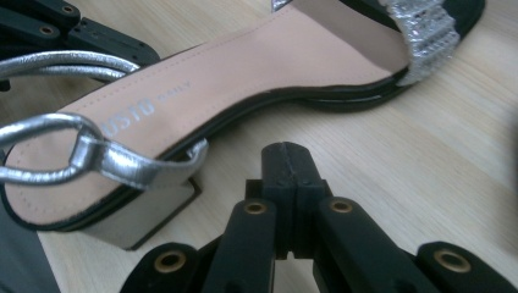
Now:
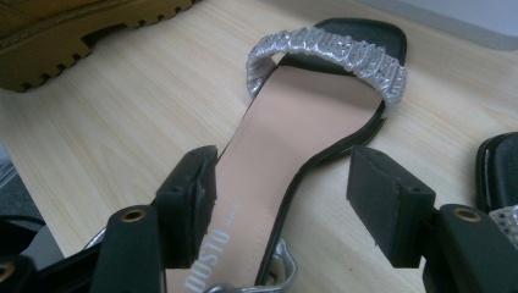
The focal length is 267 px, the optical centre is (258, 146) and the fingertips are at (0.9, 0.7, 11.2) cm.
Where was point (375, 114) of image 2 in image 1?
[392, 76]
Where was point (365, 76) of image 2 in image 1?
[399, 17]
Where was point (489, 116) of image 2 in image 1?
out of view
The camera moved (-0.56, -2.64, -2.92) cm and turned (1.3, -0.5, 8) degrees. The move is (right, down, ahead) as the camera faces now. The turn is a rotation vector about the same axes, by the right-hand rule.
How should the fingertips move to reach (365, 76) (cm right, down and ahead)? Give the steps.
Match in image 1: (399, 17)
Lens distortion: small
Corrected for the turn = (399, 17) rotated by (-1.3, 0.5, -8) degrees = (382, 6)
Shift in y = 6 - 76 = -70 px
Pixels from centre = 6 - 146 = -140 px
Depth = (focal length × move down - pixels from centre × move ahead) / shift = (267 × (-2.64) - (-140) × (-2.92)) / (-70) = (-704.88 - 408.8) / (-70) = -1113.68 / (-70) = 15.9 cm
Right of the camera = (x - centre x) × depth / focal length = (365 - 258) × 15.9 / 267 = 6.4 cm
Down from the camera = (y - centre y) × depth / focal length = (76 - 146) × 15.9 / 267 = -4.2 cm
From the fingertips = (right, down, depth) - fingertips = (6.4, -4.2, 15.9) - (0.9, 0.7, 11.2) = (5.5, -4.9, 4.7) cm
Is that point where the fingertips would close? no
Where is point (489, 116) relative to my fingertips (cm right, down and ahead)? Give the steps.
Match in image 1: out of view, so can't triangulate
Estimated depth ≈ 16.4 cm
Right of the camera ≈ 14.4 cm
Down from the camera ≈ -1.9 cm
From the fingertips = (right, down, depth) - fingertips = (14.4, -1.9, 16.4) - (0.9, 0.7, 11.2) = (13.5, -2.6, 5.2) cm
Is that point where the fingertips would close? no
